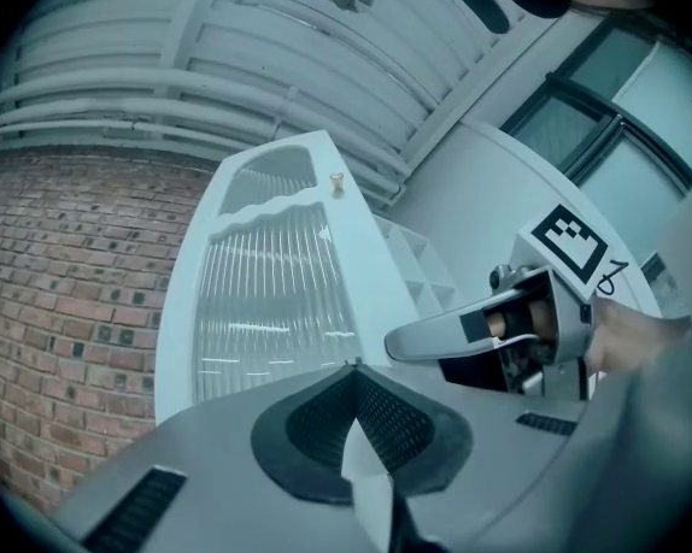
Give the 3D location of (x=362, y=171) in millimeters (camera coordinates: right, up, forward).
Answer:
(107, 707, 1122)

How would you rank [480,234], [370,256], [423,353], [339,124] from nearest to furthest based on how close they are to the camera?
1. [423,353]
2. [370,256]
3. [339,124]
4. [480,234]

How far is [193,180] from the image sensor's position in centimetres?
68.7

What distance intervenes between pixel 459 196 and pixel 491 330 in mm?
1353

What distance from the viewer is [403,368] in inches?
5.07

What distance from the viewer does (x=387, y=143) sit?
1.347 metres

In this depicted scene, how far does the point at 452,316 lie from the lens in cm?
10.9

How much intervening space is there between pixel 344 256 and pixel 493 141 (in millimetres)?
1497

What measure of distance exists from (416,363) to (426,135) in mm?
1717

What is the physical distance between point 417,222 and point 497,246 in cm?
64.3

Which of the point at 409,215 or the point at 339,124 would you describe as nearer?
the point at 339,124

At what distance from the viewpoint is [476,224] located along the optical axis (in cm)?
98.8

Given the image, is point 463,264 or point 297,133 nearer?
point 297,133

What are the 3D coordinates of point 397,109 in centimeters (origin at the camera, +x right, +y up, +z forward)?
(39.2, 131.6, 109.3)

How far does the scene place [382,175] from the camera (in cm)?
122.0

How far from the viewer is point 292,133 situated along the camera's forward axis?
85.2 cm

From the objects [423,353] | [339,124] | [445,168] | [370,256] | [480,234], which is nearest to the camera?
[423,353]

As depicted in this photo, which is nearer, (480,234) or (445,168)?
(480,234)

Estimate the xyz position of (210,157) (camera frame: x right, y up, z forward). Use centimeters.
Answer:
(-80.7, 70.6, 82.2)

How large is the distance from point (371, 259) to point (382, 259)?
0.011 m

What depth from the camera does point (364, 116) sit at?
1118 mm

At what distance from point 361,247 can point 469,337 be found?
131 millimetres

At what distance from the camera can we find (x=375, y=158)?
1075 millimetres
